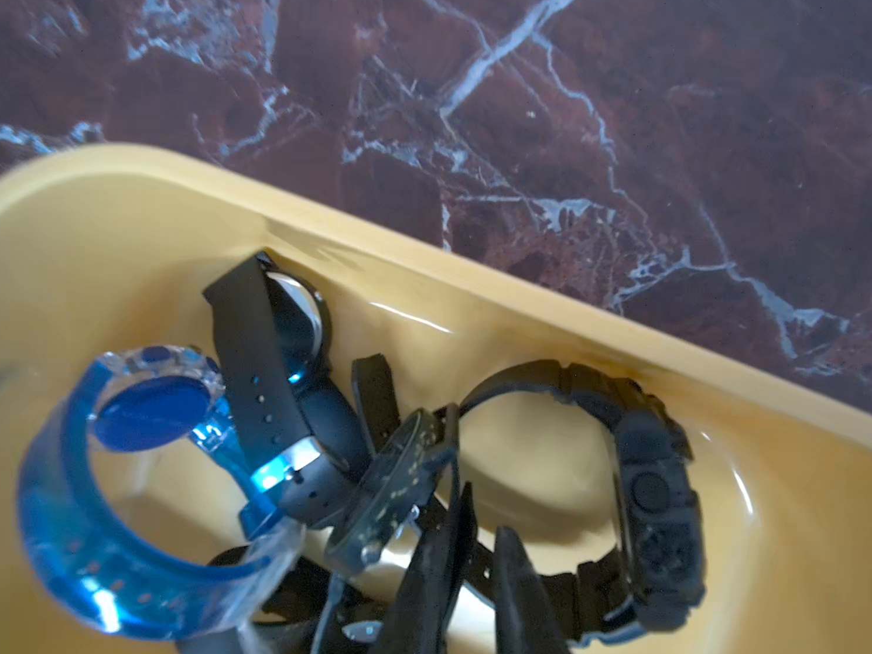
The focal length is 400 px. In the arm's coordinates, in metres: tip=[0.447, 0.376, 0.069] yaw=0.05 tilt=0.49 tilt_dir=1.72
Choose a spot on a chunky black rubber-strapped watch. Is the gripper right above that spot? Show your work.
Chunky black rubber-strapped watch: at (656, 500)
Where the gripper would land: (475, 474)
Offset right in the picture ~ 0.043 m
Offset up in the picture ~ 0.012 m (as if seen from straight overhead; perspective puts the point's pixel below the landing spot)
Picture right, in the arm's axes = (cos(yaw), sin(yaw)) = (cos(0.05), sin(0.05)) = (0.999, 0.050)
Picture up, in the arm's axes = (-sin(yaw), cos(yaw)) = (-0.050, 0.999)
Move = offset right * picture right + offset up * picture up = 0.043 * (0.999, 0.050) + 0.012 * (-0.050, 0.999) = (0.042, 0.014) m
Goal = tip + move = (0.447, 0.376) + (0.042, 0.014) = (0.489, 0.390) m
Distance to move = sqrt(0.042**2 + 0.014**2) = 0.044 m
Lined up (within 0.02 m)? 0.044 >= 0.02, so no
